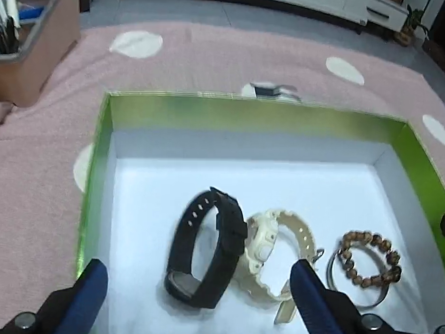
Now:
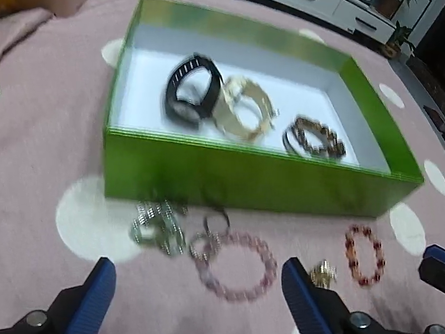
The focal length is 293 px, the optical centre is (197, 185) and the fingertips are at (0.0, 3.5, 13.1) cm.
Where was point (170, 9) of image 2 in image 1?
[153, 101]
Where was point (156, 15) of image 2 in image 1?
[135, 113]
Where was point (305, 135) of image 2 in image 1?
[353, 263]
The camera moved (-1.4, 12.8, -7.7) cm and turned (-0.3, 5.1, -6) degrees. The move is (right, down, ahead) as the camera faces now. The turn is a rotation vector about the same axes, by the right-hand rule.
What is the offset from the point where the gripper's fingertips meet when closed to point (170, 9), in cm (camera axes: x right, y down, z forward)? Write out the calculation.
Same point in image 1: (153, 101)
Lens distortion: too large to triangulate
Estimated depth ≈ 27.5 cm
Right of the camera ≈ -3.0 cm
Down from the camera ≈ -19.0 cm
Offset = (right, down, depth) - fingertips = (-3.0, -19.0, 27.5) - (0.0, 3.5, 13.1) = (-3.0, -22.5, 14.4) cm
Between the fingers? no
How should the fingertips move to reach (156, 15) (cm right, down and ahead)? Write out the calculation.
Same point in image 1: (135, 113)
Lens distortion: too large to triangulate
Estimated depth ≈ 28.0 cm
Right of the camera ≈ -4.5 cm
Down from the camera ≈ -18.6 cm
Offset = (right, down, depth) - fingertips = (-4.5, -18.6, 28.0) - (0.0, 3.5, 13.1) = (-4.5, -22.1, 14.9) cm
Between the fingers? no
